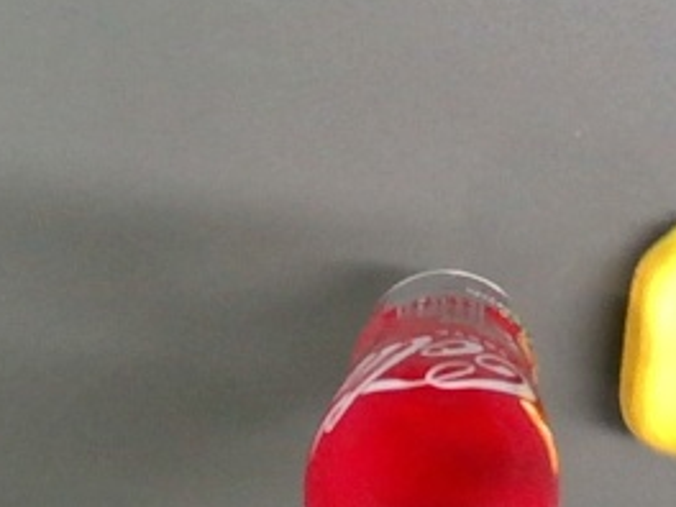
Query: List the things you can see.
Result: A red drink container with white script and part of a rounded yellow object are on a plain gray surface.
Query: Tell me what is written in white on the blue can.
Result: The can isn't blue but red, and its white lettering is a cursive logo that looks like Coca-Cola.
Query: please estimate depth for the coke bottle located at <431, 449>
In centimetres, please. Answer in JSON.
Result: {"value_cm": 17.0}
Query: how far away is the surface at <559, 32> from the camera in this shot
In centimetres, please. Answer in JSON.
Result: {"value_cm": 34.9}
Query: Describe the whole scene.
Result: A plain gray surface fills most of the view, with a soft shadow spreading across its left side. A red, cylindrical drink container with white cursive lettering rises from the bottom edge. At the right edge, a smooth yellow object is only partly in view.
